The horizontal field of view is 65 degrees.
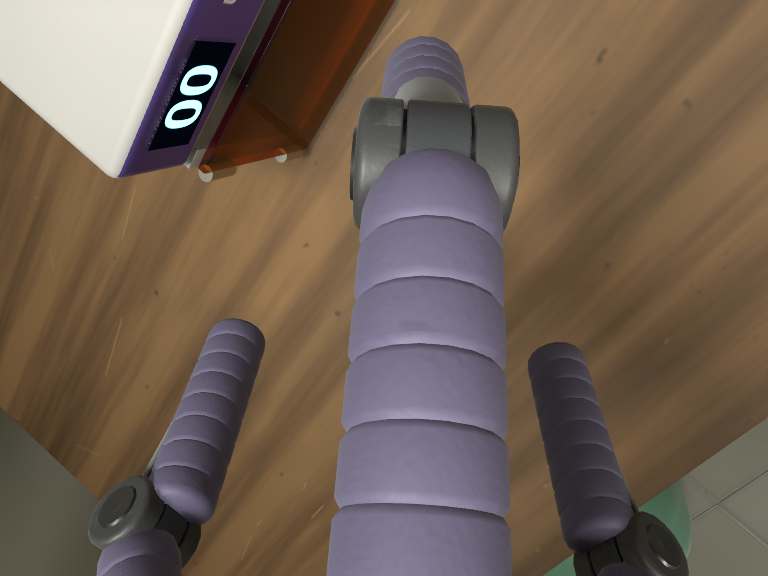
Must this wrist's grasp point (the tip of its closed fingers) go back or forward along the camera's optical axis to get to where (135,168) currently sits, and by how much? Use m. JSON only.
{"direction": "forward", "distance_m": 0.047}

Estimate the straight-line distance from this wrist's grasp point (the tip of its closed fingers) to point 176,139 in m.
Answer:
0.10

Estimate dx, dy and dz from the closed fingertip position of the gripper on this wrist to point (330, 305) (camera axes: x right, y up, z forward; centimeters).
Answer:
(-3.0, -0.7, 16.3)

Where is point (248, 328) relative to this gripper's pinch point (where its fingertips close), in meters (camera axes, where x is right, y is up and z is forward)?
(-0.036, -0.008, 0.013)

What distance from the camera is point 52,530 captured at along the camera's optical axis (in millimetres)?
1006

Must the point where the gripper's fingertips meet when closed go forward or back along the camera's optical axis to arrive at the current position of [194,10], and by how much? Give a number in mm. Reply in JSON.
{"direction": "forward", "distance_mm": 20}

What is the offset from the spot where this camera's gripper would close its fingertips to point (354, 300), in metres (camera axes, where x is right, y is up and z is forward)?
(-0.018, -0.004, 0.157)

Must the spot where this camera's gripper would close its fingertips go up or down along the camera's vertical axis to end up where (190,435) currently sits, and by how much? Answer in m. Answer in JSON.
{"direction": "down", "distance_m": 0.027}

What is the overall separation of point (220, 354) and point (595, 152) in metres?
0.16

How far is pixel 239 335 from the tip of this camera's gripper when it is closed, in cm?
4.1

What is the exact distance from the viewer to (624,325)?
0.24 meters

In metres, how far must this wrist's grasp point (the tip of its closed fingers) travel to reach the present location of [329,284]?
0.16

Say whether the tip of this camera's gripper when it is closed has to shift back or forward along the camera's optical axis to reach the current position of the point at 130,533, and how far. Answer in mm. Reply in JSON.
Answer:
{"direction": "back", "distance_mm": 26}

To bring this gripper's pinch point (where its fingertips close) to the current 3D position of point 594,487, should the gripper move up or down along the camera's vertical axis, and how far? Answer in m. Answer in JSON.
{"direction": "down", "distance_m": 0.036}

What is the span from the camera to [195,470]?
114 millimetres

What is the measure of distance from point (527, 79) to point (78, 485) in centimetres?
112.8

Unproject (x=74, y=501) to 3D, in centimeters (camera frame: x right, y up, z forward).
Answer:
(-54.0, -37.2, 105.9)

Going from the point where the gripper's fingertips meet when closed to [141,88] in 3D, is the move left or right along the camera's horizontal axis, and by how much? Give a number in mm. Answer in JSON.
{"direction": "left", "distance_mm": 68}

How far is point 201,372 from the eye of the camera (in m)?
0.13

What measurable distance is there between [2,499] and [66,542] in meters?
0.13
